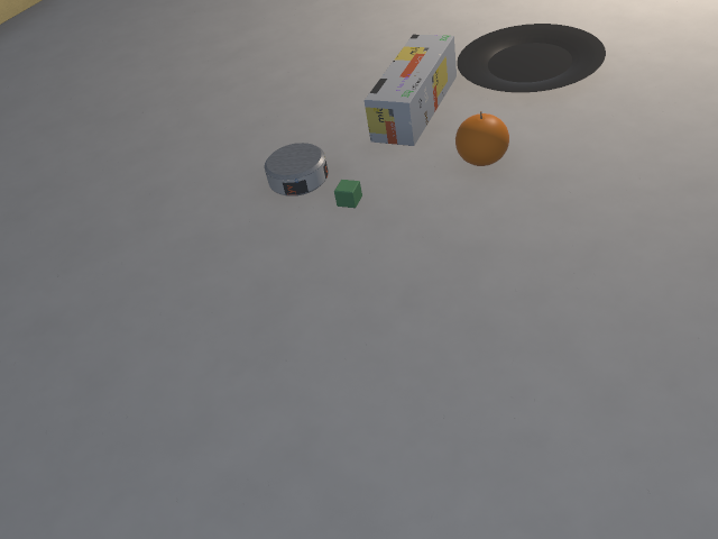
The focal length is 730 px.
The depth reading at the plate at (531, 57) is one hundred seventeen centimetres.
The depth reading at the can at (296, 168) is ninety-eight centimetres.
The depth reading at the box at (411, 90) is one hundred two centimetres.
